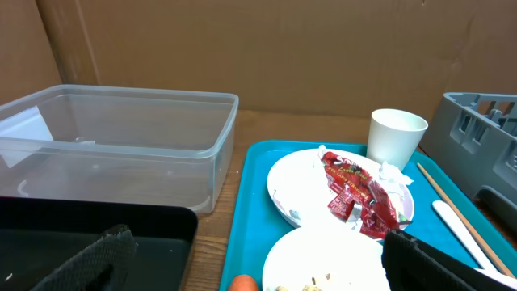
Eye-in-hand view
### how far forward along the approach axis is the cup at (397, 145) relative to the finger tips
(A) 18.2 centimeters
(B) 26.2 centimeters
B

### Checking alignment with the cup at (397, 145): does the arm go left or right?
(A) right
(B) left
A

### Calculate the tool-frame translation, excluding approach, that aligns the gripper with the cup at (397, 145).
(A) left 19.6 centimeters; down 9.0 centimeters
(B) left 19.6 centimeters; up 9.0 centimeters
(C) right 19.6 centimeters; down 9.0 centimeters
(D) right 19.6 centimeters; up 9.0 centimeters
C

